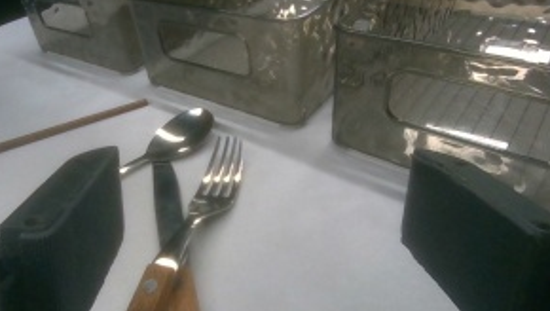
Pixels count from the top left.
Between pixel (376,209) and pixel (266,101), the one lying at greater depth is pixel (266,101).
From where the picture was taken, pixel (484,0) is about 42 cm away.
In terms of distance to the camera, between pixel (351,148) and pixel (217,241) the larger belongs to pixel (351,148).
